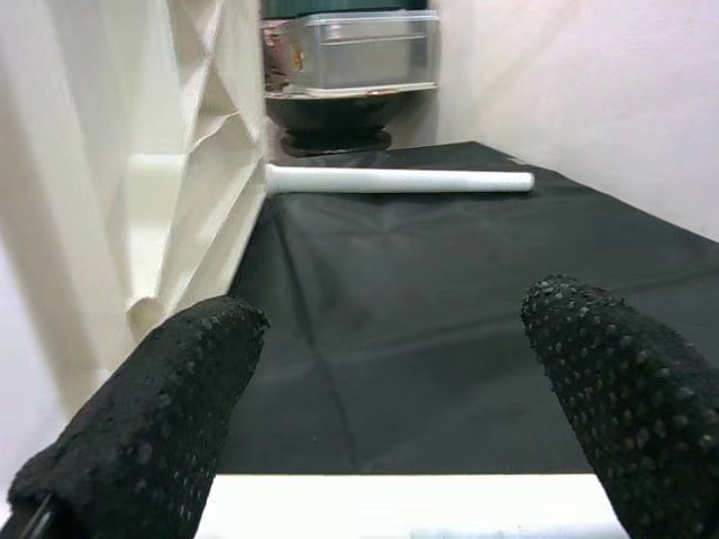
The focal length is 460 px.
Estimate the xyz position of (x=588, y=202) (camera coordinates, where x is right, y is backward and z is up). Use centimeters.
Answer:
(31.2, -64.0, 9.2)

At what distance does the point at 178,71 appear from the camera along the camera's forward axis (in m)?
0.279

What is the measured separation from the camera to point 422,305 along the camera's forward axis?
15.42 inches

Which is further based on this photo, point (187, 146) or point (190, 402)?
point (187, 146)

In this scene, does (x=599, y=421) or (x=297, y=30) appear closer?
(x=599, y=421)

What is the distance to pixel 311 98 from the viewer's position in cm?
98.5

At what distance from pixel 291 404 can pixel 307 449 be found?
37 millimetres

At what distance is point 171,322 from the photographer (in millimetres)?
79

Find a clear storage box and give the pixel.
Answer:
(354,51)

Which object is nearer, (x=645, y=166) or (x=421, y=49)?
(x=645, y=166)

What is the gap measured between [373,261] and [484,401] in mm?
216

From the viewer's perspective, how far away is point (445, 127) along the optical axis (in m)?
1.042

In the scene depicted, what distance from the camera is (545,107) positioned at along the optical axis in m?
0.781

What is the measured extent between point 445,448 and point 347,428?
0.056 m

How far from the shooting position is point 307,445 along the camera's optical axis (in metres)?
0.256

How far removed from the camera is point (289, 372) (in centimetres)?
31.2

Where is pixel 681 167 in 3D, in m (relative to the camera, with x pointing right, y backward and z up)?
(0.403, -0.584, 0.129)

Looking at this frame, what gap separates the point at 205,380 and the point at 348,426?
212 millimetres
